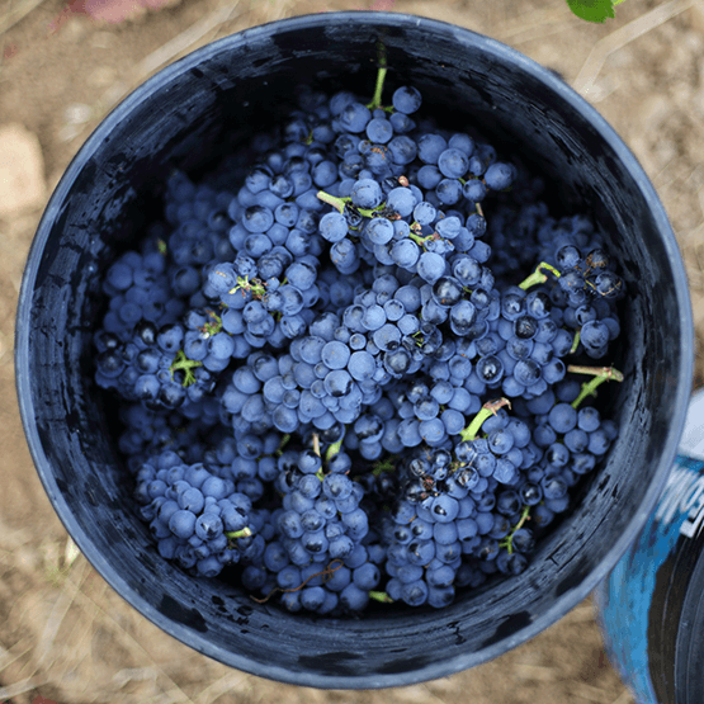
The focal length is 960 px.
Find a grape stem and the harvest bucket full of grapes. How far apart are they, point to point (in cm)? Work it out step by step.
Grape stem: at (379, 78), depth: about 46.1 cm
Harvest bucket full of grapes: at (355, 348), depth: about 43.6 cm
Offset in the image plane: about 13.0 cm
Depth offset = 46.1 - 43.6 = 2.5 cm
Total distance = sqrt(offset in the image plane^2 + depth offset^2) = sqrt(13.0^2 + 2.5^2) = 13.2 cm
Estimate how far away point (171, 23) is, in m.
0.61
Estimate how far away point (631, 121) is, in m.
0.61
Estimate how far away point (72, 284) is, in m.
0.45
